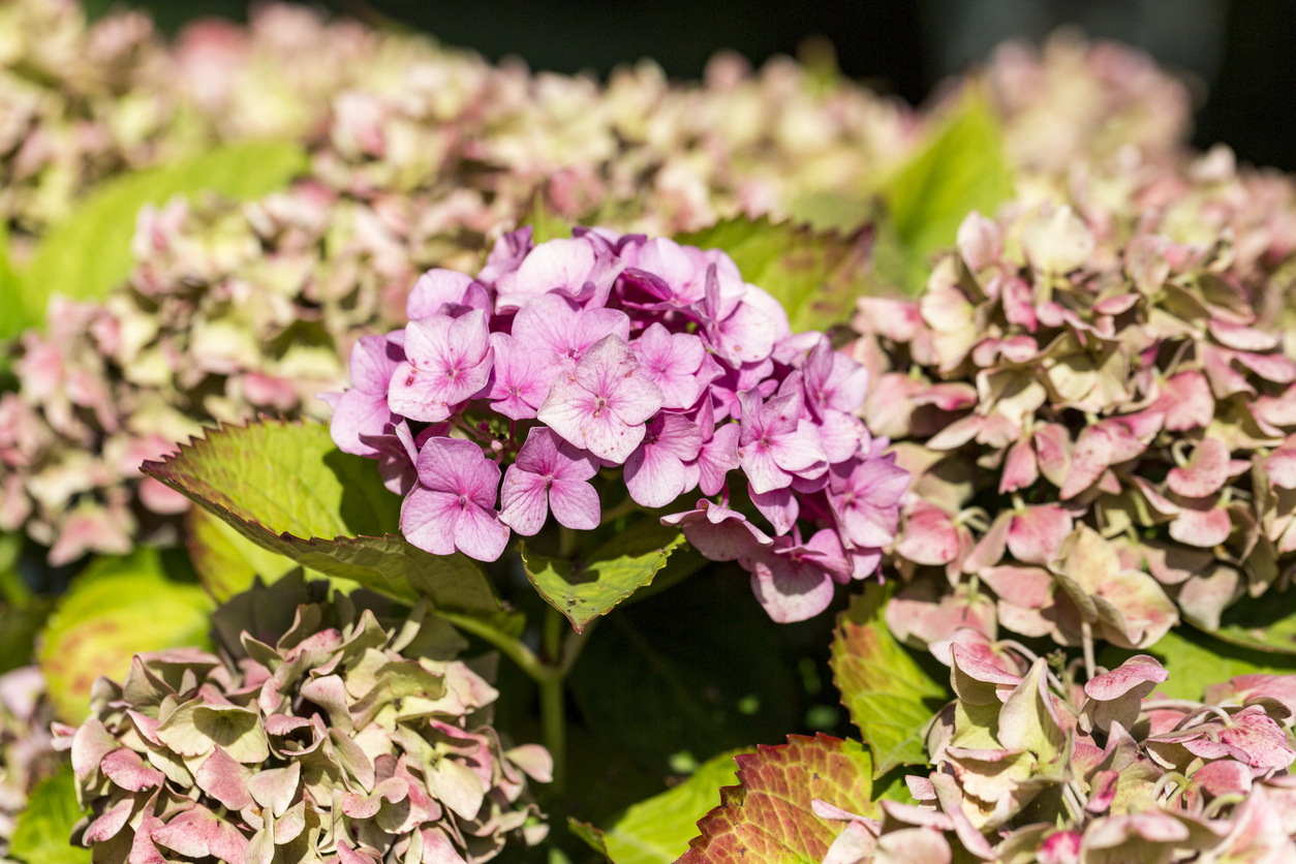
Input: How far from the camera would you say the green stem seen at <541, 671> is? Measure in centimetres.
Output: About 38.0 cm.
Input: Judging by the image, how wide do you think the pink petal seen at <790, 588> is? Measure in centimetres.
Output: That'd be about 1.9 cm.
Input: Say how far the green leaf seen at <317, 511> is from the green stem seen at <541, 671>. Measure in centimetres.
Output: The distance is about 6.8 cm.
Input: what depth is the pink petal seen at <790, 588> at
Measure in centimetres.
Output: I'd estimate 35.1 cm.
